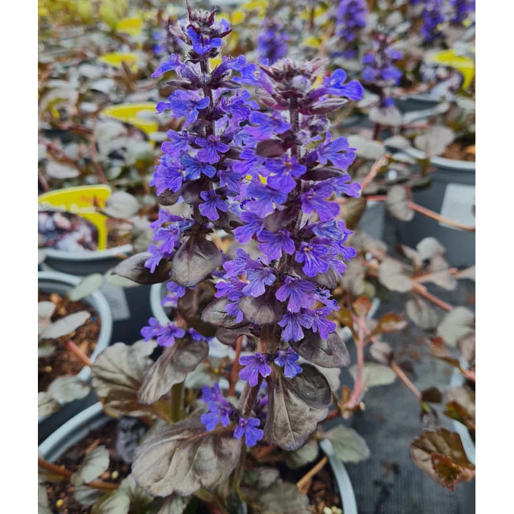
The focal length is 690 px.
Estimate how far from the lens the plant stem at 426,212 is.
approximately 46.1 cm
What's the end-to-end length of the green leaf at 186,459?
approximately 4.5 cm
how wide would u say the green leaf at 186,459 is
approximately 2.9 cm
I want to know how far the green leaf at 186,459 is from the camera.
approximately 28.2 cm
Can you measure the plant stem at 426,212 to the green leaf at 186,459?
approximately 25.4 cm
